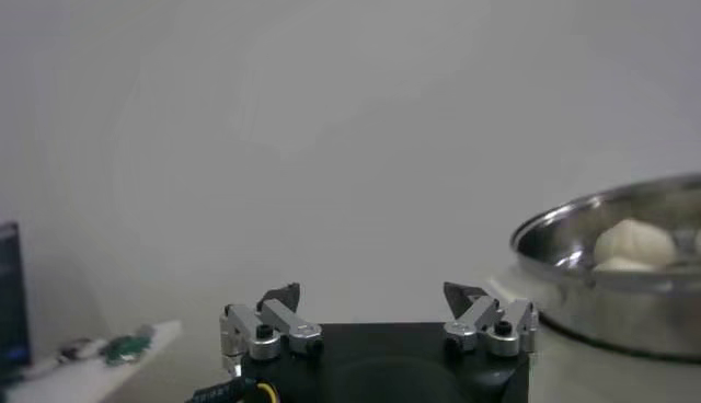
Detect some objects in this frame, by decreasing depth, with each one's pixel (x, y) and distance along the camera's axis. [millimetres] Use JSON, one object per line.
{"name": "white garlic bulb", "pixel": [633, 240], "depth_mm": 407}
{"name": "silver metal bowl", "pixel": [658, 313], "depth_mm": 263}

